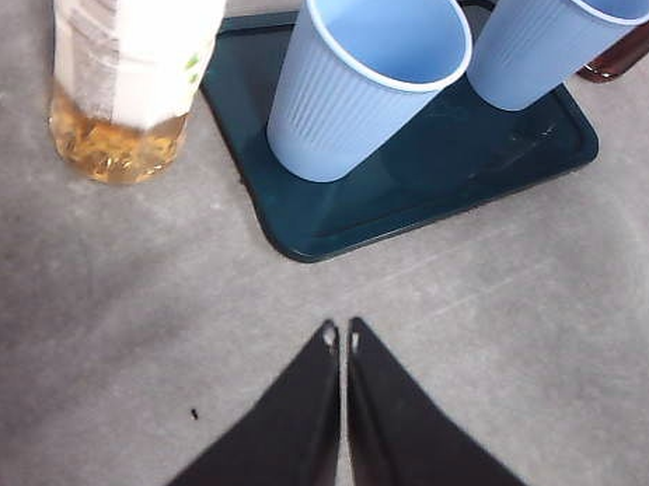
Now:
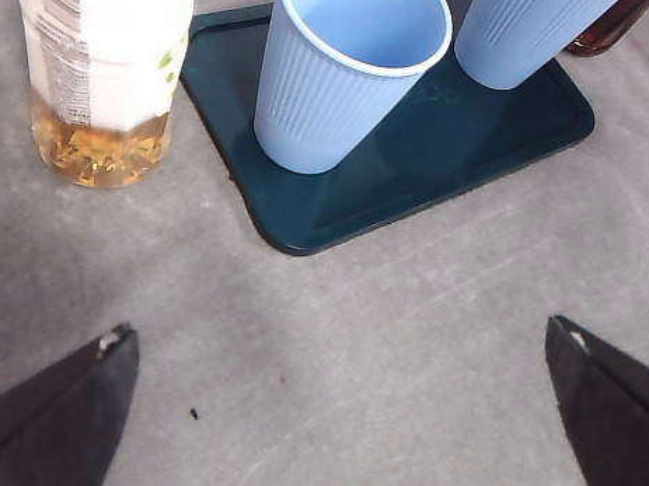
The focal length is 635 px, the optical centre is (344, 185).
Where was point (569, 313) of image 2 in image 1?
[566, 334]
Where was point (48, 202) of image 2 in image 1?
[60, 194]
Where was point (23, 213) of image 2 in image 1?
[35, 204]
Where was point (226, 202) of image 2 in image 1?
[235, 205]
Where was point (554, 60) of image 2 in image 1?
[562, 86]
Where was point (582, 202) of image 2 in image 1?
[583, 226]
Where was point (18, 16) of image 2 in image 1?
[44, 8]
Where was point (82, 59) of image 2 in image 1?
[111, 56]
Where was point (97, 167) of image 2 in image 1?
[112, 162]
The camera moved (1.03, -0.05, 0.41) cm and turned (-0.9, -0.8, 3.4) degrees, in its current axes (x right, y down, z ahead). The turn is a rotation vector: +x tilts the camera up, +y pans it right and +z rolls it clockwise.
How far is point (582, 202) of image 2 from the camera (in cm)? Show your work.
In image 1: (583, 226)
Lens distortion: small
Without the rotation = (583, 226) rotated by (0.9, 0.8, -3.4) degrees = (595, 202)
Shift in x = 595 − 582 = 13 px
Pixels from centre = 595 − 344 = 251 px
Depth = (focal length × move right − pixels from centre × move ahead) / shift = (635 × 1.03 − 251 × 0.41) / 13 = (654.05 − 102.91) / 13 = 551.14 / 13 = 42.4 cm
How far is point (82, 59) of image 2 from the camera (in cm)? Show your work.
In image 1: (111, 56)
Lens distortion: small
Without the rotation = (111, 56) rotated by (0.9, 0.8, -3.4) degrees = (113, 60)
Shift in x = 113 − 82 = 31 px
Pixels from centre = 113 − 344 = -231 px
Depth = (focal length × move right − pixels from centre × move ahead) / shift = (635 × 1.03 − (-231) × 0.41) / 31 = (654.05 − (-94.71)) / 31 = 748.76 / 31 = 24.2 cm
